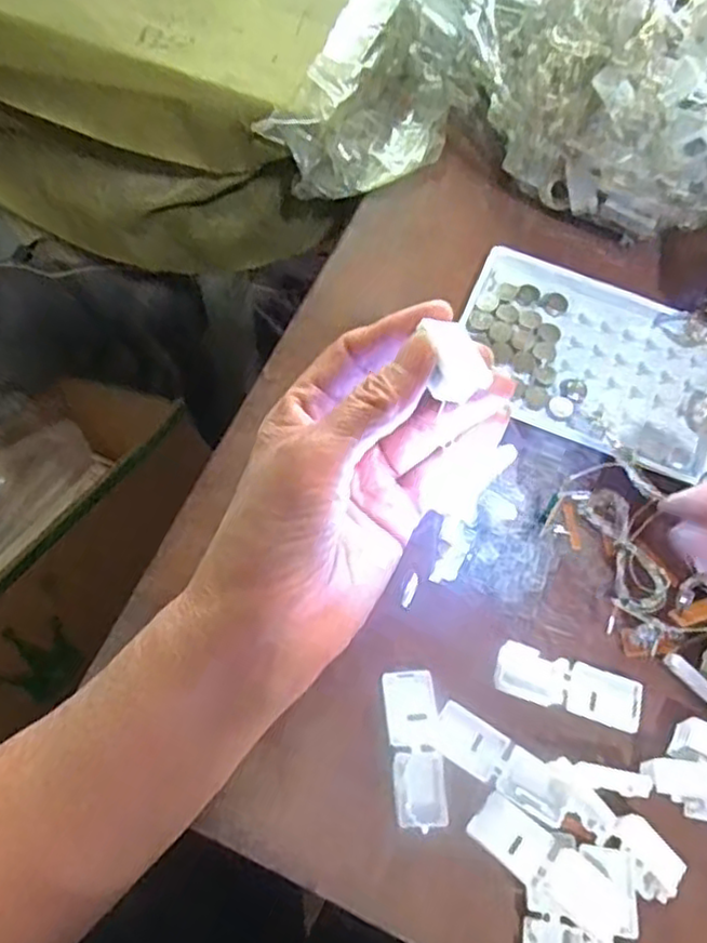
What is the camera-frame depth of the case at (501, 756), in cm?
28.0
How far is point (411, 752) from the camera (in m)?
0.279
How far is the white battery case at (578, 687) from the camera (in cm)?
29.4
